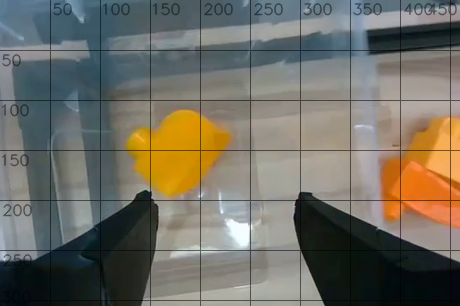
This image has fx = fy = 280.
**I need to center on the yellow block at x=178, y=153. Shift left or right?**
left

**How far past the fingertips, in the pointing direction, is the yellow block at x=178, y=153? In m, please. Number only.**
0.116

